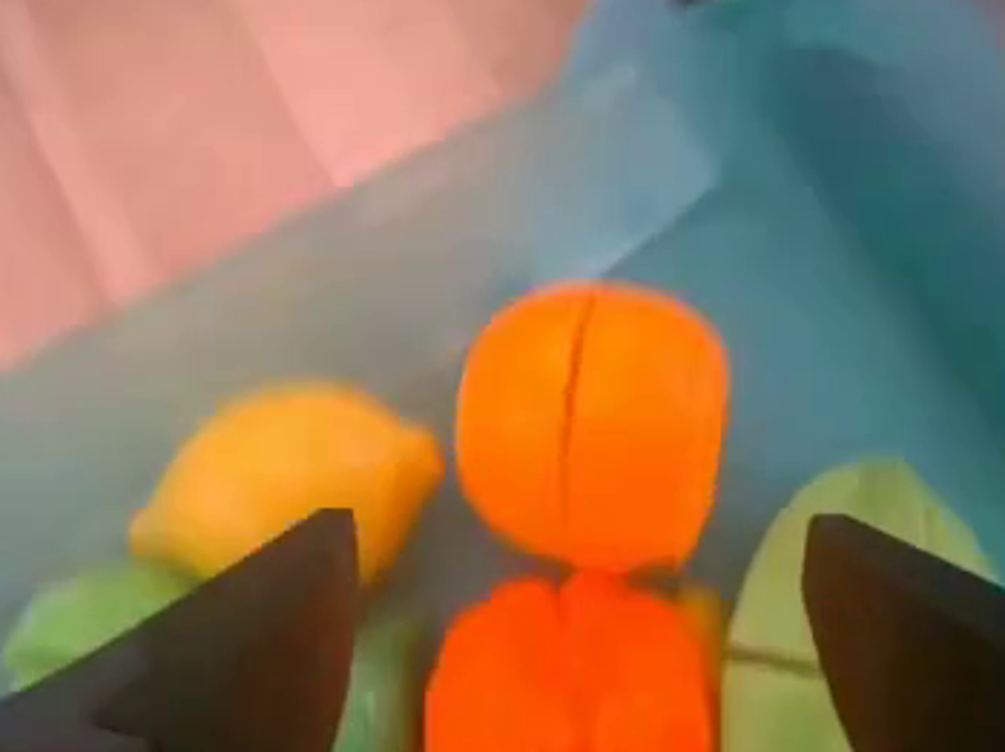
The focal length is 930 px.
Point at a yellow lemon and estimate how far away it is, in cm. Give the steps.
Position in the image: (302, 452)
Endpoints: (164, 475), (433, 485)
Size in pixels = √((433 − 164)² + (485 − 475)²) = 269 px
Physical size ≈ 5.1 cm
Depth = focal length × physical size ÷ size in pixels = 930 × 5.1 ÷ 269 = 17.6 cm
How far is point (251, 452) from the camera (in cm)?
16.8
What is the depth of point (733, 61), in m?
0.177
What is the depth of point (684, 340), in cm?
16.8
